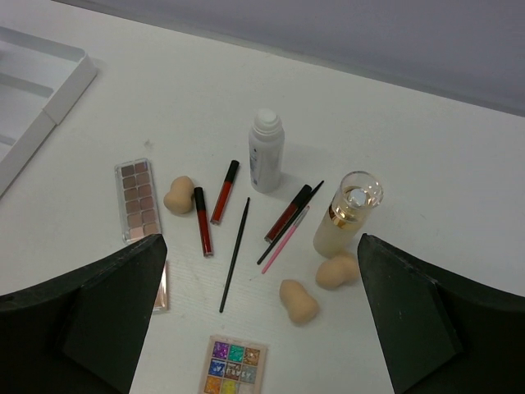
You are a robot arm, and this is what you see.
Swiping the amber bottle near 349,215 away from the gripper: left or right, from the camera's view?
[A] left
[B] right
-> B
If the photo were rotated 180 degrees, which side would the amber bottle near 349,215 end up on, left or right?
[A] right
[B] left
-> B
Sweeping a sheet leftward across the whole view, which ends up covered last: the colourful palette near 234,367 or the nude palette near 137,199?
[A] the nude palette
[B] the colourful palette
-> A
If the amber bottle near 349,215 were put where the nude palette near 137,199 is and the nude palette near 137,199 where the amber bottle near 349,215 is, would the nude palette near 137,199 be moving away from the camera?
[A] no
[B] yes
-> A
